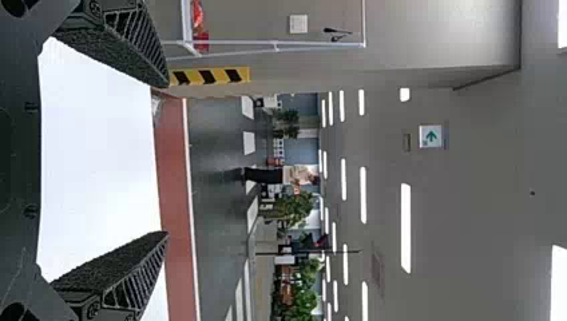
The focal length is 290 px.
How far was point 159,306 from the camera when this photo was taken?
1.883 ft

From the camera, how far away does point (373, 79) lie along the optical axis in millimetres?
2335

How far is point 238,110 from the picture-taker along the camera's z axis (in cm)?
627.8

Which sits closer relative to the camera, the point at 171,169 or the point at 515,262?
the point at 515,262

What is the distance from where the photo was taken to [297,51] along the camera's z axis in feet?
6.66

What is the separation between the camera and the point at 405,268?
410.5 centimetres

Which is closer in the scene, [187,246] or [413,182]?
[187,246]

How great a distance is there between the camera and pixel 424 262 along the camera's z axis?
11.696ft

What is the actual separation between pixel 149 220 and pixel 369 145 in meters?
5.74

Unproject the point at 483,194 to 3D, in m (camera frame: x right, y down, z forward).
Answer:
(1.694, 0.300, 2.435)

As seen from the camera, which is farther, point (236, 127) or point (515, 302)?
point (236, 127)

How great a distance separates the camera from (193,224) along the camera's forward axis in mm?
3279

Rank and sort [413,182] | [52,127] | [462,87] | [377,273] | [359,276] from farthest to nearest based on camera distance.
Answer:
[359,276]
[377,273]
[413,182]
[462,87]
[52,127]

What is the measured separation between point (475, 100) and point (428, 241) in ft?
5.79

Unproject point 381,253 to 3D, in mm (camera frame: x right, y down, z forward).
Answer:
(1798, 1727, 5287)

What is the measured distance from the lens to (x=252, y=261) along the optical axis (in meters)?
6.67

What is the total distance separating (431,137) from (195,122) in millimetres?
2611

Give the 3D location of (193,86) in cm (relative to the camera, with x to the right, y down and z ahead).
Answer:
(-71.8, -58.0, 229.7)

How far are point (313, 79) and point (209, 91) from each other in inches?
36.65

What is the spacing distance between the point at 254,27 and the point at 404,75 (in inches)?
46.57

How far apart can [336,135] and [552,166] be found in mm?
6961

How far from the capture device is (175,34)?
203.8 cm

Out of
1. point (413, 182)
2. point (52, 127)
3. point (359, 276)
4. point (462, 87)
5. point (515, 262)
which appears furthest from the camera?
point (359, 276)
